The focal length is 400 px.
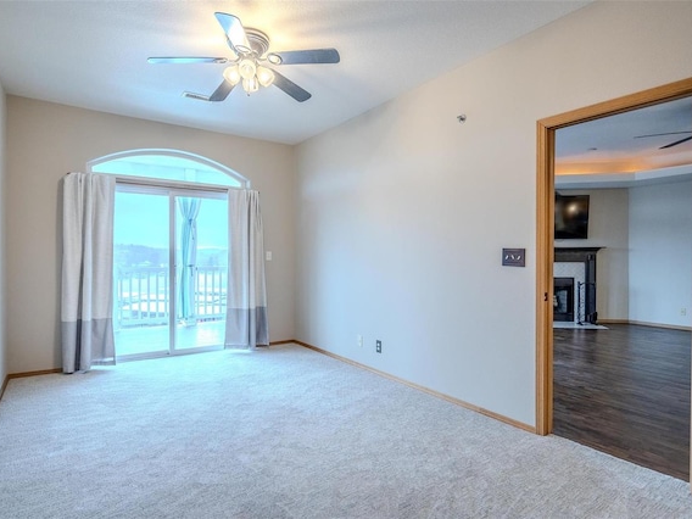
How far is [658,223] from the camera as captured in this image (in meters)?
7.08

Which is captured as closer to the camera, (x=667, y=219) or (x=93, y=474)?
(x=93, y=474)

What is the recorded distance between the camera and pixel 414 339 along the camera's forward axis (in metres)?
3.80

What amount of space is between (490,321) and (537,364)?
461 millimetres

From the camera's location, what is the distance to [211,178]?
529 cm

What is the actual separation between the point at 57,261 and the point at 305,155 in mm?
3171

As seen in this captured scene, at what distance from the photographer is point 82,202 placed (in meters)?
4.27

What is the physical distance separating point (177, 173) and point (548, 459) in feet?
15.8

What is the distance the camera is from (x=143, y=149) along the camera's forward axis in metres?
4.65

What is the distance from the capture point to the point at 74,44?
2959 millimetres

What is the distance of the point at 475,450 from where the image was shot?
8.43 ft

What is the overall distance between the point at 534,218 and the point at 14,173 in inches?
190

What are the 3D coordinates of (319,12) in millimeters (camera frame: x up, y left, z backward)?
(1582, 169, -2579)

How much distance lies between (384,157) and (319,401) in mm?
2447

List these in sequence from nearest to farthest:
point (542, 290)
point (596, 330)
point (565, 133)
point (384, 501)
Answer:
point (384, 501)
point (542, 290)
point (565, 133)
point (596, 330)

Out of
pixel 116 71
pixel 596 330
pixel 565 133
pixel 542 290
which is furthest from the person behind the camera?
pixel 596 330

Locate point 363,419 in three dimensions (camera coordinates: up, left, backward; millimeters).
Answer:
(-1206, -132, -3036)

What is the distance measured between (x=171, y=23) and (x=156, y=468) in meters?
2.82

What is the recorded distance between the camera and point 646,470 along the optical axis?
2.32m

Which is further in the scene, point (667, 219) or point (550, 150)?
point (667, 219)

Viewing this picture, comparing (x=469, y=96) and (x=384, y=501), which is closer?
(x=384, y=501)

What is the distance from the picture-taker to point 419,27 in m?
2.77

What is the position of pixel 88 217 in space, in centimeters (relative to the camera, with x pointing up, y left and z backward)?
(45, 276, -427)
